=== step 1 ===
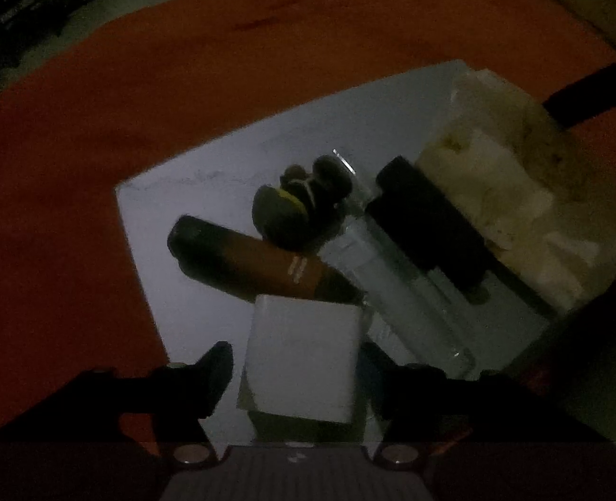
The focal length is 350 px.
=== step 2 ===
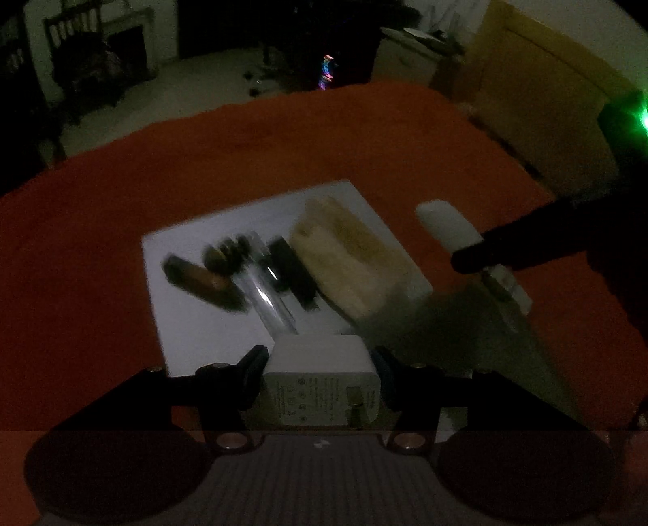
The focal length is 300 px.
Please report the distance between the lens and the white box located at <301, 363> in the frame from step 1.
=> I'd say 0.137 metres.
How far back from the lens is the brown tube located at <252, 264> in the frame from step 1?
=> About 0.188 metres from the camera.
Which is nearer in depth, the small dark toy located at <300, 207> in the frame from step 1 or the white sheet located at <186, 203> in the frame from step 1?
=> The small dark toy is closer to the camera.
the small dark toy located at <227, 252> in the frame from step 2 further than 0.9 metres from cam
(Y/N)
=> N
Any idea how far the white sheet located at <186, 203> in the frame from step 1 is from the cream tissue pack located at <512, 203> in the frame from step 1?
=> It's about 0.220 metres.
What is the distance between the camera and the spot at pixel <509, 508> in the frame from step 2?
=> Roughly 0.034 metres from the viewpoint.
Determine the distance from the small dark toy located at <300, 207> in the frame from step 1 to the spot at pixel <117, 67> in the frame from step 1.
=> Approximately 0.364 metres.
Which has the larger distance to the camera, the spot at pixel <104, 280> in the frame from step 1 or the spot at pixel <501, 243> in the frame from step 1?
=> Farther: the spot at pixel <104, 280> in the frame from step 1
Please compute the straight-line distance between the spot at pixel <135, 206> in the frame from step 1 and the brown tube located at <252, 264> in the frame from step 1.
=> That's roughly 0.122 metres.
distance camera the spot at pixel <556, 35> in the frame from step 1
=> About 0.432 metres.
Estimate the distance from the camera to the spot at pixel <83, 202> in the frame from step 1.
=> 0.281 metres.
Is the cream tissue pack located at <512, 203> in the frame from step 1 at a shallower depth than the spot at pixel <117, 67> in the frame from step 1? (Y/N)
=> Y
